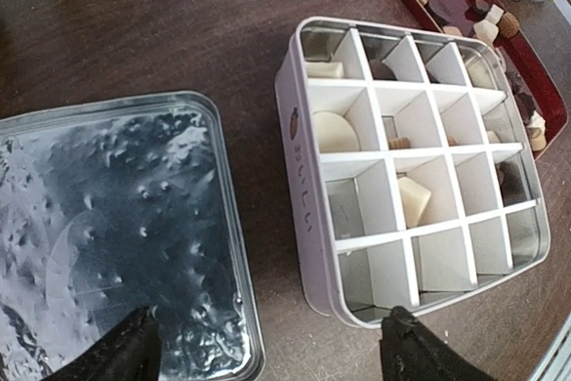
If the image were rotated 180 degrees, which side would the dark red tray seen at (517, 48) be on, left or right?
left
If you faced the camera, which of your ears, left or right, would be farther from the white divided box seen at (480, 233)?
right
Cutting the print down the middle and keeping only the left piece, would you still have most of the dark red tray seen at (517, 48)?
no
